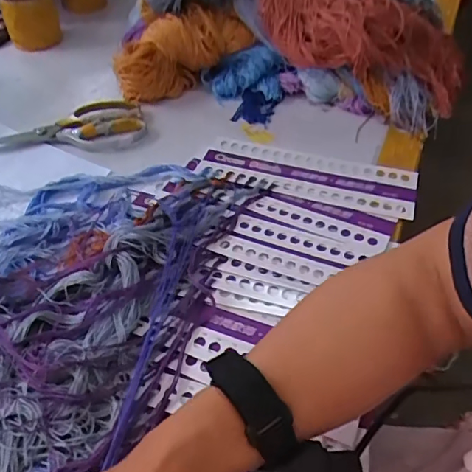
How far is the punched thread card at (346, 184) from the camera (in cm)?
56.3
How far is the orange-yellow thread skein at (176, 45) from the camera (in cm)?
69.2
